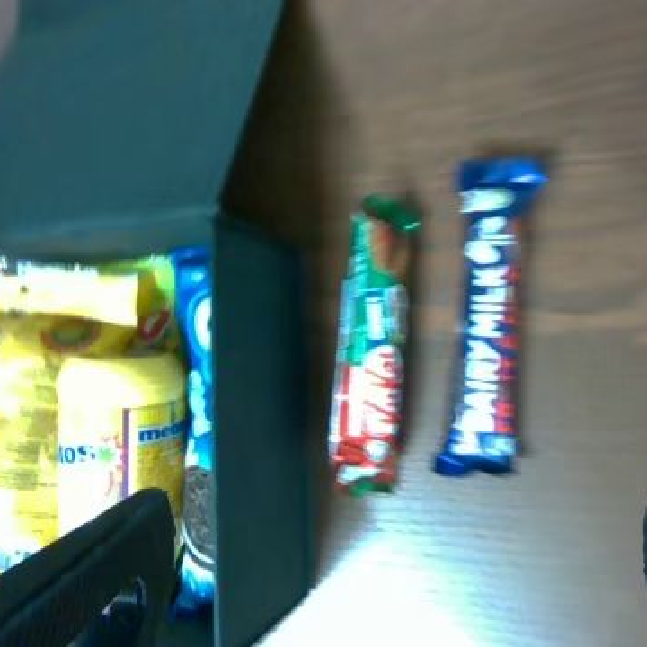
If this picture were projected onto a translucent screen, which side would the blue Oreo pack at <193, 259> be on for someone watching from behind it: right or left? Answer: Right
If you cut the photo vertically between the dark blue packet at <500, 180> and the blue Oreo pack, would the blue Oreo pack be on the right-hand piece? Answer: No
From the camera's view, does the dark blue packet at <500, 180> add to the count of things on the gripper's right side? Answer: Yes
